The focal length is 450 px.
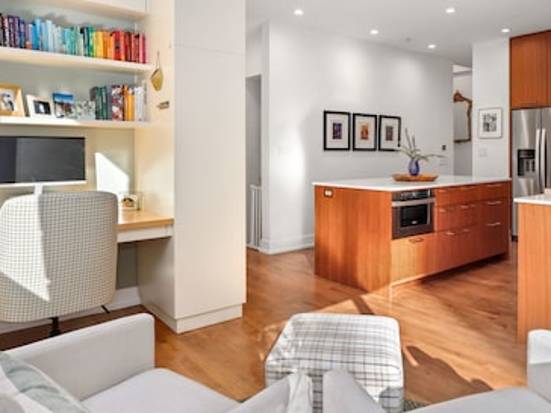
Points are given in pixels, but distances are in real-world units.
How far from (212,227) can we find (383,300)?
1478 millimetres

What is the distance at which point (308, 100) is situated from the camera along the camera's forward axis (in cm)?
543

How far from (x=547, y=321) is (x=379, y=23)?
3.79 meters

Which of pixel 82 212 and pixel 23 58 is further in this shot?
pixel 23 58

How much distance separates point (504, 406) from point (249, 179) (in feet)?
16.1

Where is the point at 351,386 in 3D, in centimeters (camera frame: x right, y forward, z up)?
(18, 108, -42)

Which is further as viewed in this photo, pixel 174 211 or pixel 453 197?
pixel 453 197

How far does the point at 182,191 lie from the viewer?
9.84 ft

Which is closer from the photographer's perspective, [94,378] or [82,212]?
[94,378]

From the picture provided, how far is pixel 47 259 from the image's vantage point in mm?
2309

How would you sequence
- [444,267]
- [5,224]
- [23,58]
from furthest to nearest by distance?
1. [444,267]
2. [23,58]
3. [5,224]

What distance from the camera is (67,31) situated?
2985mm

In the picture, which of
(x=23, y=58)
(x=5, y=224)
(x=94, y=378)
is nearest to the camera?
(x=94, y=378)

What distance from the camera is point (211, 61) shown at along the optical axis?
3016 mm

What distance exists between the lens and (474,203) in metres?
4.39

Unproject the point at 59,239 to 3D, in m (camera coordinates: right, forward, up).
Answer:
(-1.03, 2.32, -0.15)

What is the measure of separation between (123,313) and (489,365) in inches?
97.0

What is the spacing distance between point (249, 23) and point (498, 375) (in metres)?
4.39

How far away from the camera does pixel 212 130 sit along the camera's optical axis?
3082 mm

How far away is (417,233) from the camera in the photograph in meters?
3.90

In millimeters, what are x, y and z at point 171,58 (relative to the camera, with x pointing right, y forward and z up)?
(-660, 2899, 962)

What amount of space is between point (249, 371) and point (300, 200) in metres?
3.19

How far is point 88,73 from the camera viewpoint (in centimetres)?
329
